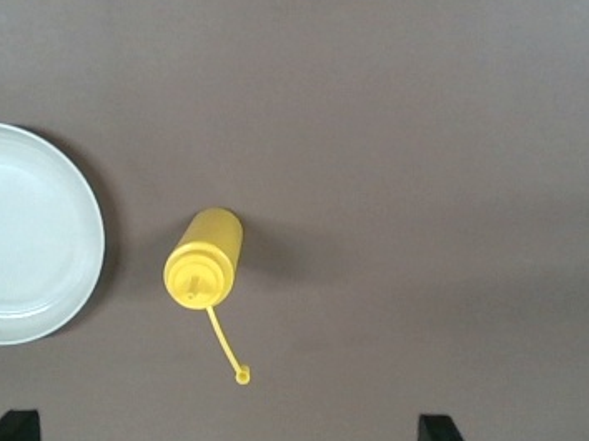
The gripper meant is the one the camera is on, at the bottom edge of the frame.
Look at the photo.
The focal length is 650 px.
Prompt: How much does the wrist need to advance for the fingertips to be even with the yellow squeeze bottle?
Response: About 266 mm

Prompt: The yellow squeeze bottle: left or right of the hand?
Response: Left

